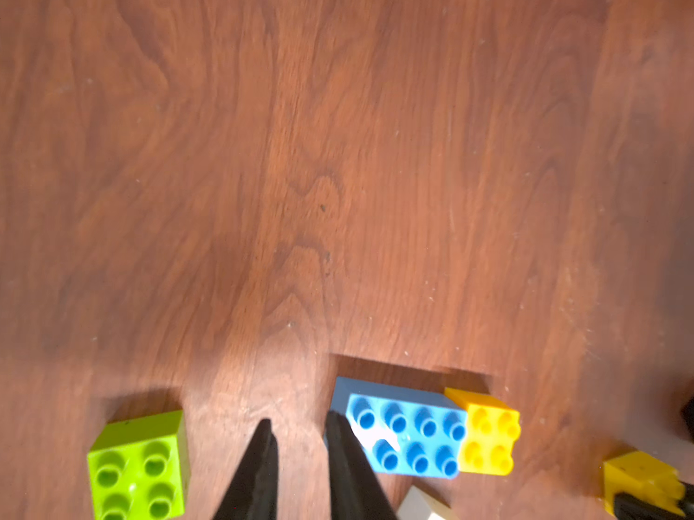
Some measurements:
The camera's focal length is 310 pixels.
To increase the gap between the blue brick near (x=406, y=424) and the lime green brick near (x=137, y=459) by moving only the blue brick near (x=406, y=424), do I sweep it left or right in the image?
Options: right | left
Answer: right
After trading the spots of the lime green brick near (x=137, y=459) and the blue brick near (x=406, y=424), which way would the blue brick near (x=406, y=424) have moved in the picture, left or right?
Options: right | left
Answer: left
